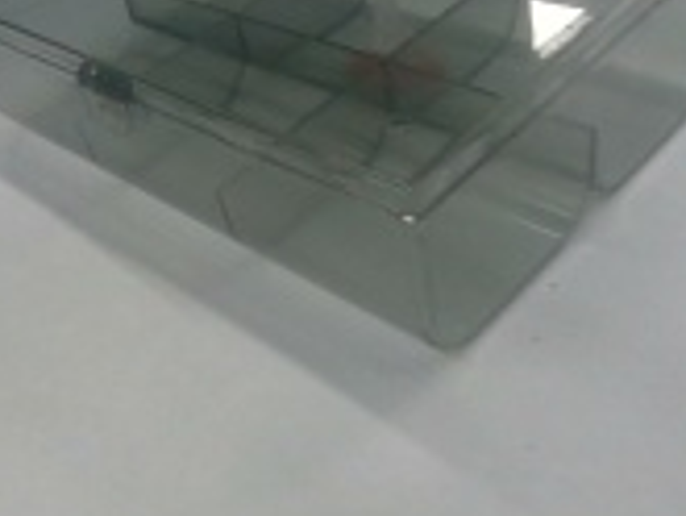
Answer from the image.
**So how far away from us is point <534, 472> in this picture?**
roughly 6.7 in

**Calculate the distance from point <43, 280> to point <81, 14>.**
roughly 4.1 in

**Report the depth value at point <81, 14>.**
roughly 11.6 in

